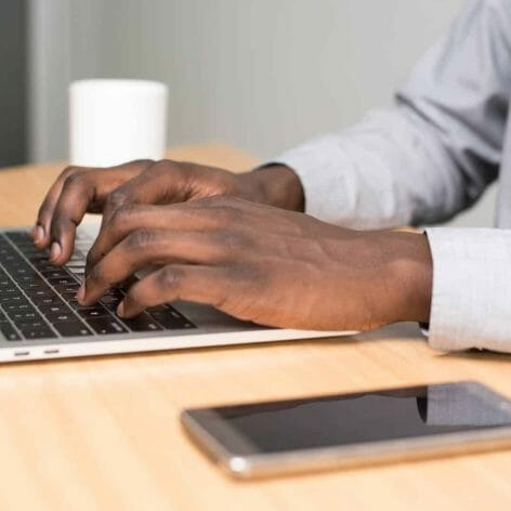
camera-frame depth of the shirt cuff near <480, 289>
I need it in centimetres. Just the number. 102.8
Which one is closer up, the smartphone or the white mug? smartphone
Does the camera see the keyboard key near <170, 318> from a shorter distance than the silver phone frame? nope
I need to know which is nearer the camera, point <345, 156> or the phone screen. phone screen
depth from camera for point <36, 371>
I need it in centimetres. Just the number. 96.0
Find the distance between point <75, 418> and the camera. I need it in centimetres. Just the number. 90.4
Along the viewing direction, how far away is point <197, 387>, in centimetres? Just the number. 94.9
